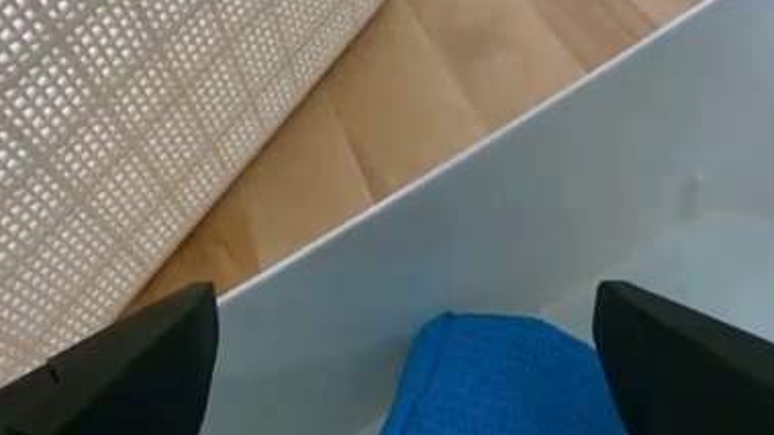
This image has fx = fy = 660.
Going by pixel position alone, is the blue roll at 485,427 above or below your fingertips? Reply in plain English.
In the frame, the blue roll at 485,427 is below the fingertips.
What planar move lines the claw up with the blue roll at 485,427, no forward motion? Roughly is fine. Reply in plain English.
Move 2 centimeters to the right and 4 centimeters down to align with the blue roll at 485,427.
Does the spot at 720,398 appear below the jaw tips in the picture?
Yes.
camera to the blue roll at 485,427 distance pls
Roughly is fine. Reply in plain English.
Roughly 13 centimeters from the viewpoint.
